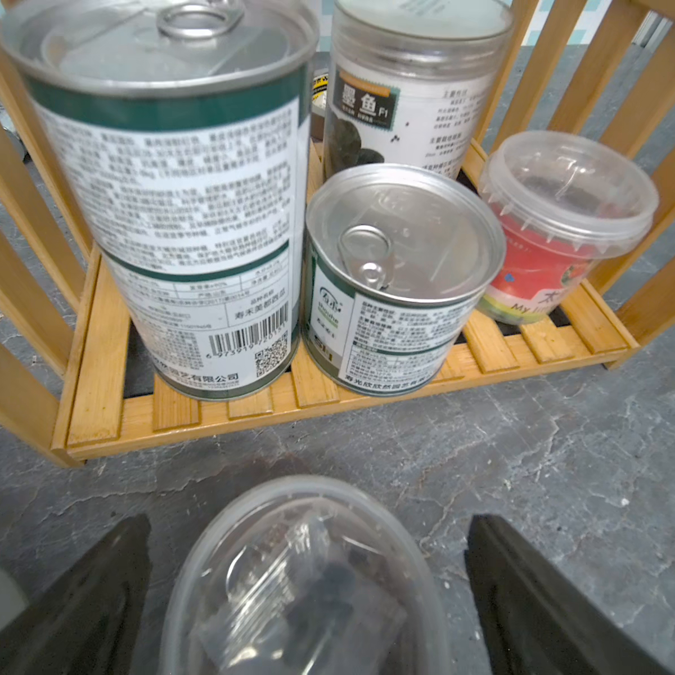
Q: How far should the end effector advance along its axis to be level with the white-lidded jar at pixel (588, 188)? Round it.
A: 4in
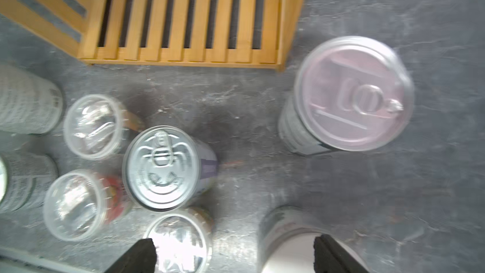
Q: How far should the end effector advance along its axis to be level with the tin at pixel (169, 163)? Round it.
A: 4in
